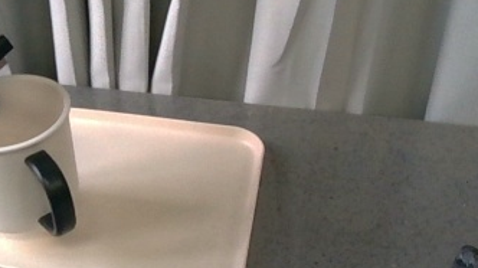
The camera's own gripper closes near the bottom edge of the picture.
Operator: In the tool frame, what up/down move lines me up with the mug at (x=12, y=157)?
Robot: Down 5.4 in.
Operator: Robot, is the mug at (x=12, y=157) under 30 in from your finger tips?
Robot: Yes.
